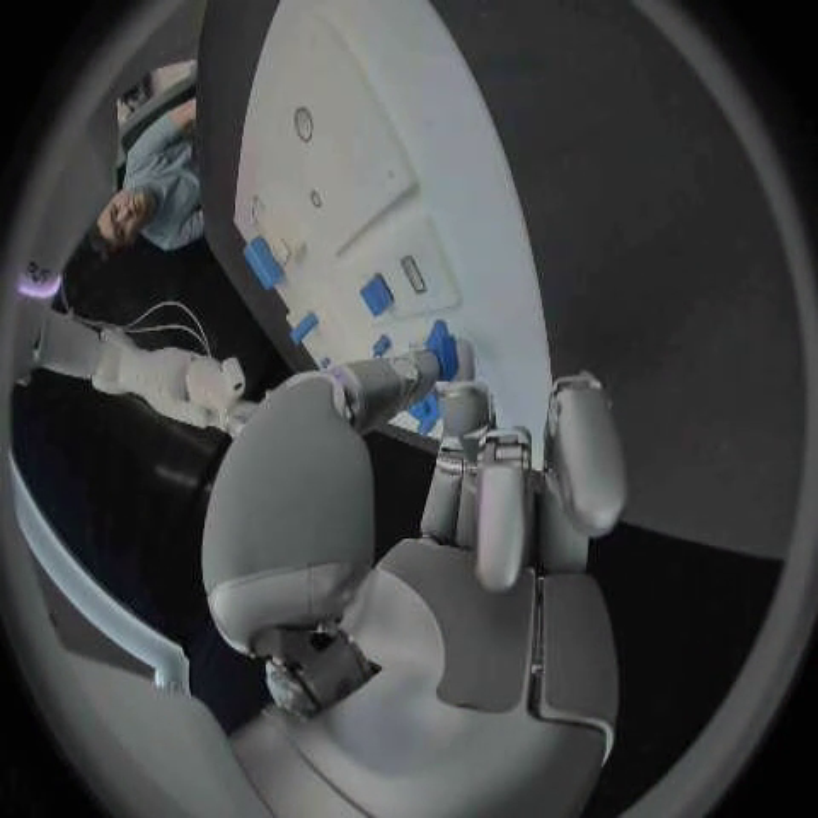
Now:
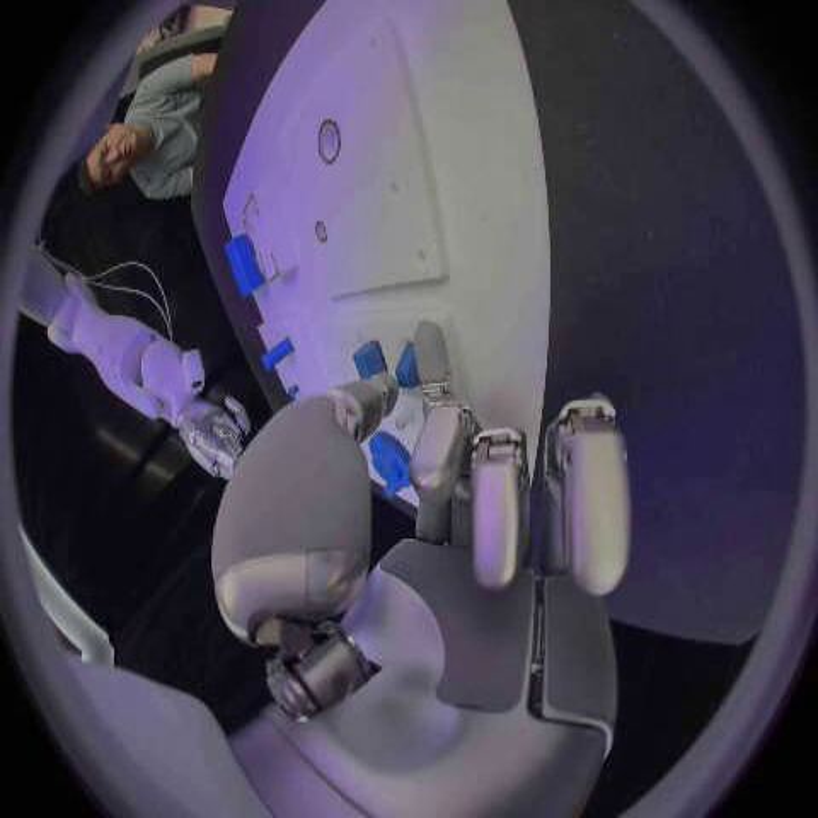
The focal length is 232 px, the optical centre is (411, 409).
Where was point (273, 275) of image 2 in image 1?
[287, 257]
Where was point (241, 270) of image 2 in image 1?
[259, 266]
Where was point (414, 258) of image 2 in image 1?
[387, 181]
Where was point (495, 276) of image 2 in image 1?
[454, 166]
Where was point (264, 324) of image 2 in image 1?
[290, 310]
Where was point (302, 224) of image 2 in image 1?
[300, 201]
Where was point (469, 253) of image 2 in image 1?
[428, 156]
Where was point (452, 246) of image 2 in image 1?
[414, 158]
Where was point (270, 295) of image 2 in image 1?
[288, 280]
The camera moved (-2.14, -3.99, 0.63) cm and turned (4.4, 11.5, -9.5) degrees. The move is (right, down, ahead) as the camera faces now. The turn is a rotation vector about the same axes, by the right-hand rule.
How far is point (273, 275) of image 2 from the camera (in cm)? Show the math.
Same point in image 1: (287, 257)
Lens distortion: too large to triangulate
Estimated depth ≈ 18.6 cm
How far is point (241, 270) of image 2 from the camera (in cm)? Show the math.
Same point in image 1: (259, 266)
Lens distortion: too large to triangulate
Estimated depth ≈ 22.1 cm
